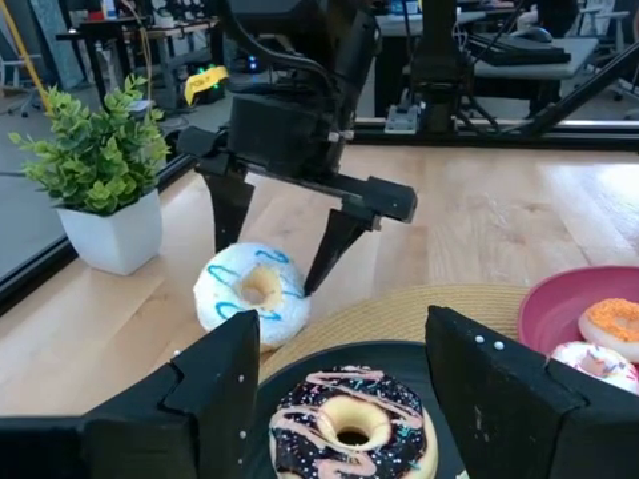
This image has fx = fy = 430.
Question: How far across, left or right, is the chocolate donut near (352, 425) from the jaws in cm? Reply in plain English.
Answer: 1.7 cm to the right, more or less.

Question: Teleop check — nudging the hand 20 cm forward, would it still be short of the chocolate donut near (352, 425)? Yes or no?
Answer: No.

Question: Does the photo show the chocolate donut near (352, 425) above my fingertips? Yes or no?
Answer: No.

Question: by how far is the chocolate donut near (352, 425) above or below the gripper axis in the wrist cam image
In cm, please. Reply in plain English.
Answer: That's 11.1 cm down, gripper frame.

